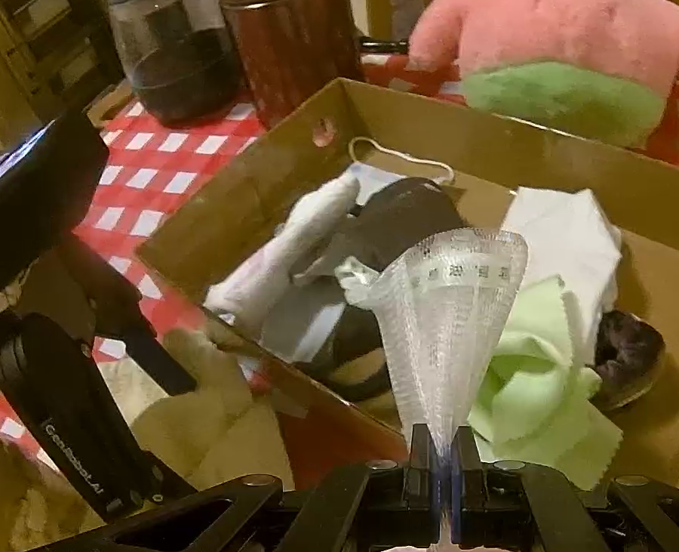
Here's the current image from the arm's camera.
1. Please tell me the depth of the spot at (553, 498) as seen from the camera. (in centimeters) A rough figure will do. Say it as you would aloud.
eight centimetres
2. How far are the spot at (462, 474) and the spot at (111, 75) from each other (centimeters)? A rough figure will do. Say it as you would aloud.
two hundred forty-five centimetres
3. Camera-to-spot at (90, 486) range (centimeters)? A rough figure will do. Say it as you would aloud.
twenty centimetres
